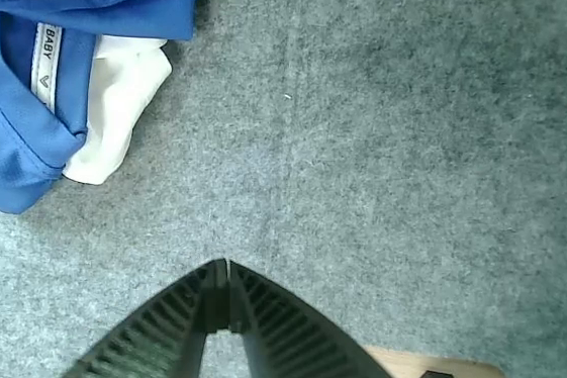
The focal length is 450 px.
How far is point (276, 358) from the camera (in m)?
0.092
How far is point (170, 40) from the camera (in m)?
0.236
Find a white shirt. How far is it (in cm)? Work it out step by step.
Pixel: (119, 101)
Opposite edges: (99, 184), (140, 39)
Apparent size = √((140 − 99)² + (184 − 39)²) = 151 px
Real size ≈ 7.6 cm
Depth = focal length × real size ÷ apparent size = 450 × 7.6 ÷ 151 = 22.6 cm
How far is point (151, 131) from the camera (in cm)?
24.7
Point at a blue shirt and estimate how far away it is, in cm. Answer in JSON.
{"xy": [14, 73], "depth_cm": 20.0}
